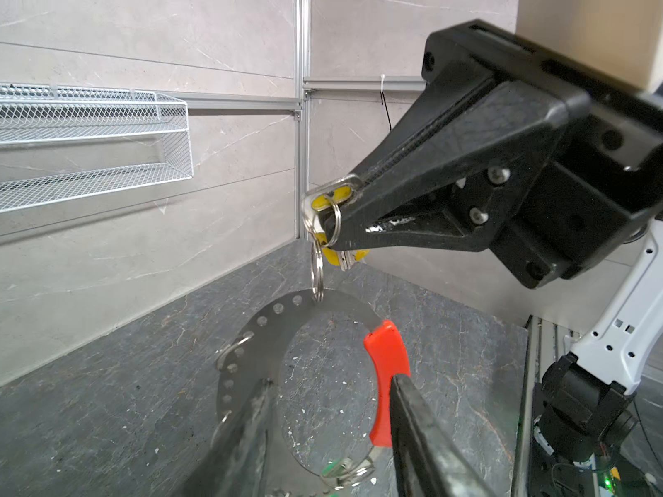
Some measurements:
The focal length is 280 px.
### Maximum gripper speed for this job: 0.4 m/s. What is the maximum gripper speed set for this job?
The maximum gripper speed is 0.4 m/s.

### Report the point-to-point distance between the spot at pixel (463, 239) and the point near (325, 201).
~6.3 cm.

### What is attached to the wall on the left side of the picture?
It is a white wire mesh rack or basket.

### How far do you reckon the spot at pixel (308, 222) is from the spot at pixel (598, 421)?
~46.6 cm.

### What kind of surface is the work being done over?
It is a dark grey surface with a marble-like pattern of pale veins.

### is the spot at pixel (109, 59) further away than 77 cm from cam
No.

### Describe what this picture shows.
A black robot gripper holds a small bunch of metal rings and yellow parts above a flat grey metal ring with a red grip, with another gripper's fingers at the bottom edge.

